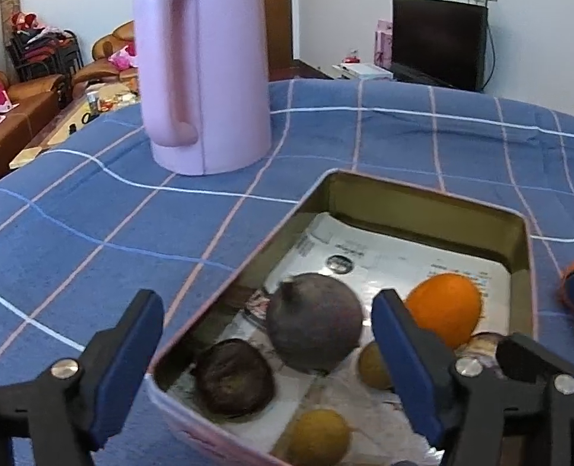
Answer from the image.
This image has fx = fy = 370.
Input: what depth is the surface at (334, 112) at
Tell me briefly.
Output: 41.6 cm, roughly.
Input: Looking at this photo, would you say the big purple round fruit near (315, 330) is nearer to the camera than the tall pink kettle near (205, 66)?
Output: yep
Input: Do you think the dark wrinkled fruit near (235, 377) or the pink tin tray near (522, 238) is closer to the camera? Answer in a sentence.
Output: The dark wrinkled fruit is nearer.
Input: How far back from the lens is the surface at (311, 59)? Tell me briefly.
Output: Somewhere near 376.5 cm.
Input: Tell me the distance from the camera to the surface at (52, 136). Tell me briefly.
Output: Roughly 142.1 cm.
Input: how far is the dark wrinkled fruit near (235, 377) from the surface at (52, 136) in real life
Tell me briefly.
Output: Straight line: 175.5 cm.
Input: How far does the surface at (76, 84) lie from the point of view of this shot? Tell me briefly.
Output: 267.0 cm, roughly.
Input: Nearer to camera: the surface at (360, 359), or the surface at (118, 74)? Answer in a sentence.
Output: That's the surface at (360, 359).
